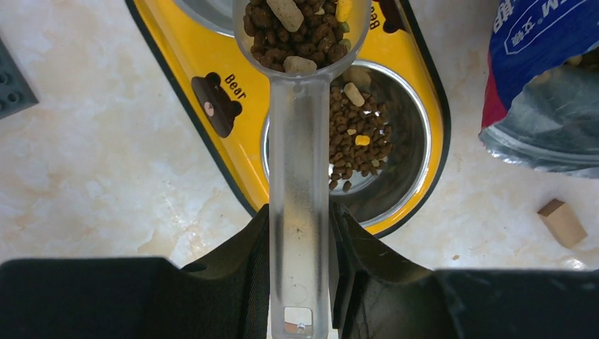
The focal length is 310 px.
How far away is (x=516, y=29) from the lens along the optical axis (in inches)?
5.84

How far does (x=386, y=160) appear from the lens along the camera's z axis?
0.289 m

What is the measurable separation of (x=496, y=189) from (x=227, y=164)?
273 mm

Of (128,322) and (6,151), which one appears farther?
(6,151)

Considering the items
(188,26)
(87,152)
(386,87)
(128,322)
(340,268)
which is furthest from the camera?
(87,152)

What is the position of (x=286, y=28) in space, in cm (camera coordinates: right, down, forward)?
(-0.8, -6.1, 13.2)

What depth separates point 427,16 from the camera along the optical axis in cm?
27.5

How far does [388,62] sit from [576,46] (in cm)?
13.2

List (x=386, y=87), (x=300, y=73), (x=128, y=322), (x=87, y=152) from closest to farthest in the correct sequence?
(x=128, y=322), (x=300, y=73), (x=386, y=87), (x=87, y=152)

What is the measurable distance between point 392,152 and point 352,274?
230 millimetres

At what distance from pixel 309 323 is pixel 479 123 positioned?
271 millimetres

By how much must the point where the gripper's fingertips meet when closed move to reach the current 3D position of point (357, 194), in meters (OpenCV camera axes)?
(0.050, 0.004, 0.140)

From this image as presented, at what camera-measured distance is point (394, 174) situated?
279mm

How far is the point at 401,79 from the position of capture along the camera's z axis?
0.238 metres

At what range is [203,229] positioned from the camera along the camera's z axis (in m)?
0.298

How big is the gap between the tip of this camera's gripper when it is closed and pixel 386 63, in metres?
0.148

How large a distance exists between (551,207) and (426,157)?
0.179m

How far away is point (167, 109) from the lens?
273 mm

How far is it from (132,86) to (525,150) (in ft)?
1.056

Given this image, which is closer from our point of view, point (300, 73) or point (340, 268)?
point (340, 268)

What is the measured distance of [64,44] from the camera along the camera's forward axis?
0.255 m

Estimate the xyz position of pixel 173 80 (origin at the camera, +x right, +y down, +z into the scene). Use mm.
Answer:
(-115, -78, 266)

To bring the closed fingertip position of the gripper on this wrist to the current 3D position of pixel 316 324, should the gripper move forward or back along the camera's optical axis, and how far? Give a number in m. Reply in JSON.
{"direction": "back", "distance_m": 0.033}

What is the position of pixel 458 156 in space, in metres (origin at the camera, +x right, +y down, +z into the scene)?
(0.154, -0.013, 0.304)

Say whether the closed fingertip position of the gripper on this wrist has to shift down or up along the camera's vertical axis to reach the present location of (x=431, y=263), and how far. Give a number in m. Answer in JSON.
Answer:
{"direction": "down", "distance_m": 0.082}

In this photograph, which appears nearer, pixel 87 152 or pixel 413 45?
pixel 413 45

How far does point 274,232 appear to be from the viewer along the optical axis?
0.119 meters
